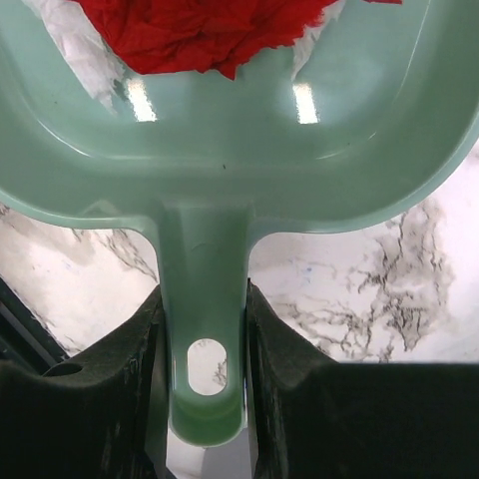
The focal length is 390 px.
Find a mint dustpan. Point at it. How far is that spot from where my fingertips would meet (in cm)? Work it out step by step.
Where the fingertips would meet: at (210, 293), depth ≈ 14.9 cm
Mint dustpan: at (207, 164), depth ≈ 13.1 cm
Ahead = object depth − fingertip depth = 13.1 − 14.9 = -1.8 cm
Right of the fingertips ≈ 0.0 cm
Down from the fingertips ≈ -4.5 cm
Distance = √(ahead² + right² + down²) = √((-1.8)² + 0.0² + (-4.5)²) = 4.8 cm
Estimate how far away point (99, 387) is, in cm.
5.5
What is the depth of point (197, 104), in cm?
12.6
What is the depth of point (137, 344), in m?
0.090
